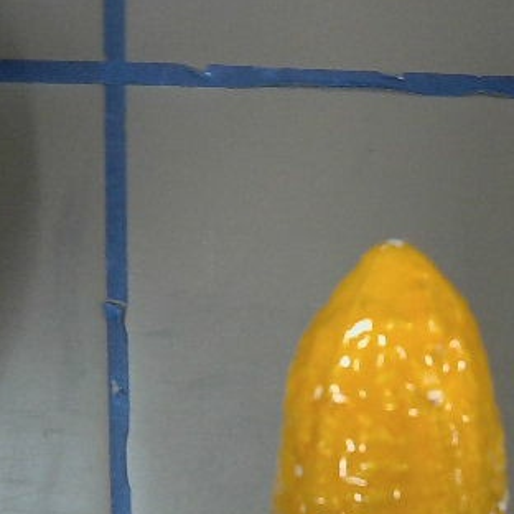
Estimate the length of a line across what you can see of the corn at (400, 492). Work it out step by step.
True size ≈ 4.5 cm
Edges: (275, 492), (504, 492)
Apparent size = 504 - 275 = 229 px
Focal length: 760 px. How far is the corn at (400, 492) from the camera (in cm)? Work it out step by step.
Distance = focal length × true size / apparent size = 760 × 4.5 / 229 = 14.9 cm
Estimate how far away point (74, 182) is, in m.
0.352
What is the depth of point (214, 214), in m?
0.354
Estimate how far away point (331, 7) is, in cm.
33.8
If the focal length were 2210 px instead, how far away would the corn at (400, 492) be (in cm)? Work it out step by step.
Distance = focal length × true size / apparent size = 2210 × 4.5 / 229 = 43.4 cm
